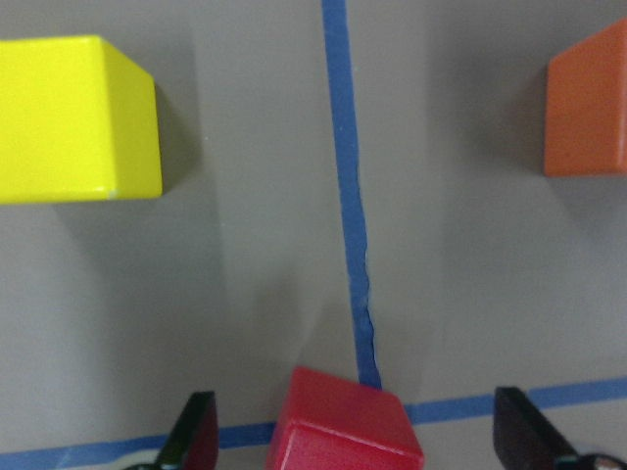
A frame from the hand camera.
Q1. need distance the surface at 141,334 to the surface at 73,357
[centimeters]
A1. 3.1 cm

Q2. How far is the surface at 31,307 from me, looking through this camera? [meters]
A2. 0.193 m

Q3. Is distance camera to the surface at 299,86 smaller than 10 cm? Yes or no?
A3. no

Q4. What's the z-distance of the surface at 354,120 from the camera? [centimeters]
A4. 18.8 cm

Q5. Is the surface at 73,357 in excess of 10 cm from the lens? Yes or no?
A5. yes

